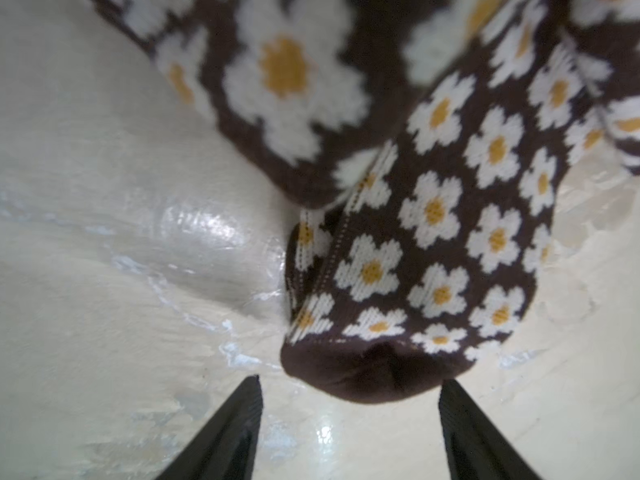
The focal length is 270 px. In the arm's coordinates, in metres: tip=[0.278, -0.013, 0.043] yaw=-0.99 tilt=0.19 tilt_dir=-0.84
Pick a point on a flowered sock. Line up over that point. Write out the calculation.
Flowered sock: pixel (436, 237)
Spot straight below the gripper: (357, 378)
Offset right in the image ≈ 0.025 m
Offset up in the image ≈ 0.051 m
Image right, in the arm's axes = (cos(yaw), sin(yaw)) = (cos(-0.99), sin(-0.99)) = (0.549, -0.836)
Image up, in the arm's axes = (-sin(yaw), cos(yaw)) = (0.836, 0.549)
Move = offset right × image right + offset up × image up = 0.025 × (0.549, -0.836) + 0.051 × (0.836, 0.549) = (0.056, 0.007) m
New position = tip + move = (0.278, -0.013) + (0.056, 0.007) = (0.334, -0.006) m
Length of the move = √(0.056² + 0.007²) = 0.056 m
Lined up to begin with (within 0.02 m)? 0.056 ≥ 0.02, so no
